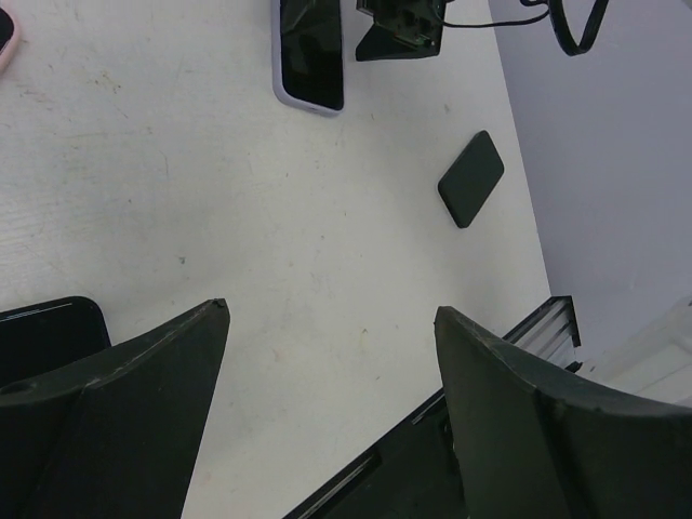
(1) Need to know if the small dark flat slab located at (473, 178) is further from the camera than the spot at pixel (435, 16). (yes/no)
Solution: Yes
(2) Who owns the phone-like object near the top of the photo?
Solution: The photo doesn't show who owns it, so I can't tell.
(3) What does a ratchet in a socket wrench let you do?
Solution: It lets you turn a fastener one way and swing the handle back without taking the socket off.
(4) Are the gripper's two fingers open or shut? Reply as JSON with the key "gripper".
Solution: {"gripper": "open"}
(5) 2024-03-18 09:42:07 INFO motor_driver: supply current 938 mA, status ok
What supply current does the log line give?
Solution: 938 mA
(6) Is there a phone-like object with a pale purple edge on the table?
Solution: Yes, there is.
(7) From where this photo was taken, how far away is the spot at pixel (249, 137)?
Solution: I'd estimate 34.8cm.
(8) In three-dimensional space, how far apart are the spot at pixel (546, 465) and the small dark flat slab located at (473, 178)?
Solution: My estimate is 53.0cm.
